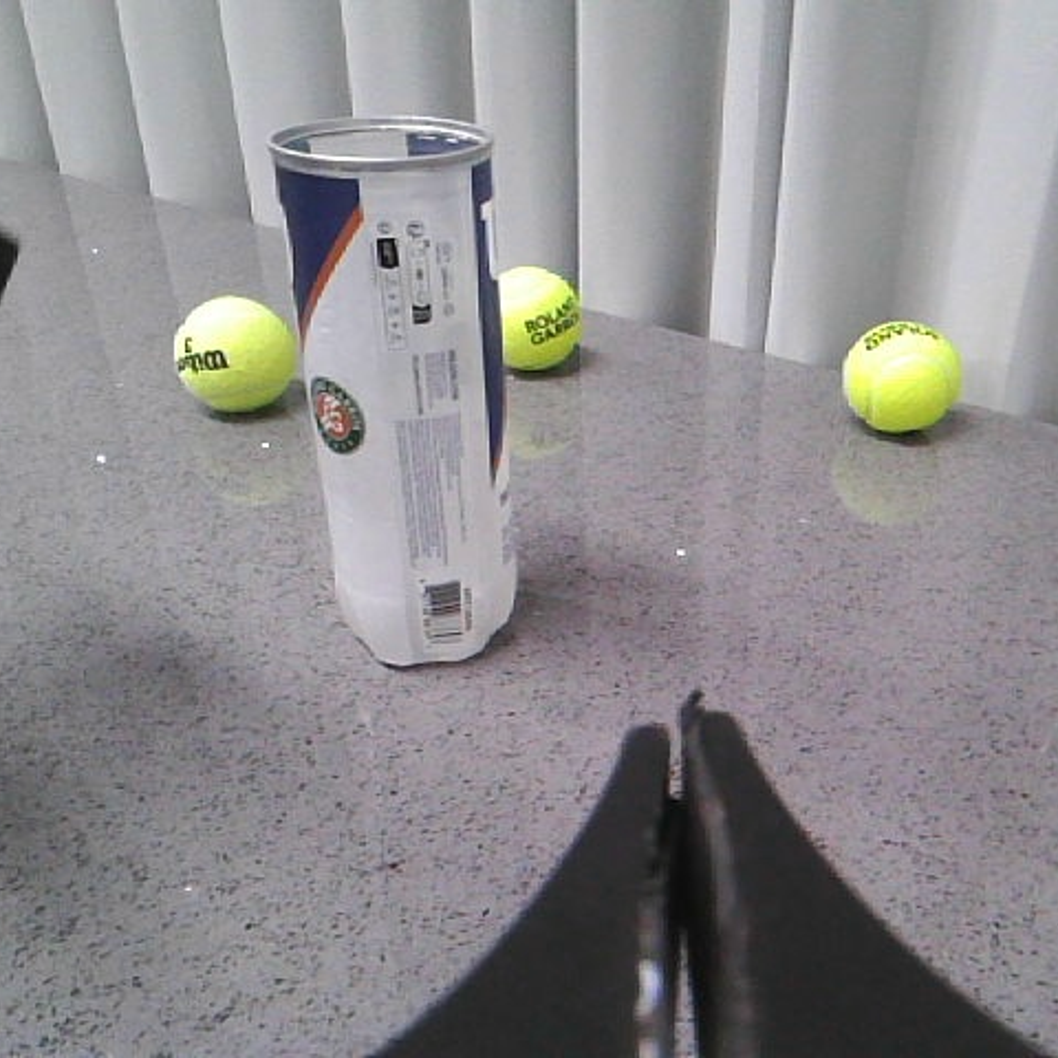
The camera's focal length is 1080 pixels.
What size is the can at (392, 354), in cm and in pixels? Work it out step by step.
Real size ~ 21.2 cm
Edge pixels: (378, 119), (411, 665)
Size in pixels = sqrt((411 - 378)**2 + (665 - 119)**2) = 547 px
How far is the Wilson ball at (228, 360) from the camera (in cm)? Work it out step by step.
Real size ~ 6.4 cm
Edge pixels: (194, 395), (274, 315)
Size in pixels = sqrt((274 - 194)**2 + (395 - 315)**2) = 113 px
Depth = focal length * real size / size in pixels = 1080 * 6.4 / 113 = 61.2 cm
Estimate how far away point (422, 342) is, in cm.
37.8
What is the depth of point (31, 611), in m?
0.477
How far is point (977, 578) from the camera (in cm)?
52.6
